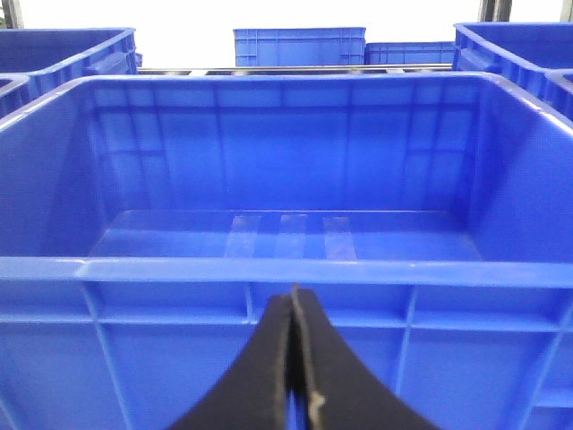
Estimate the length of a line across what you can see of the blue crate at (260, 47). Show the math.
Physical size ≈ 42.0 cm
Opposite edges: (236, 47), (364, 46)
Size in the image = √((364 - 236)² + (47 - 46)²) = 128 px
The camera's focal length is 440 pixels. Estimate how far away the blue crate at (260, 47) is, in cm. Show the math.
Depth = focal length · physical size / size in the image = 440 · 42.0 / 128 = 144.4 cm
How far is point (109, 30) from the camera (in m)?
0.75
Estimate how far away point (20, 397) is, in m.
0.23
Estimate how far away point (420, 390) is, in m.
0.22
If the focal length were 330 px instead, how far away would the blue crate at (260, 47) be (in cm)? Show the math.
Depth = focal length · physical size / size in the image = 330 · 42.0 / 128 = 108.3 cm
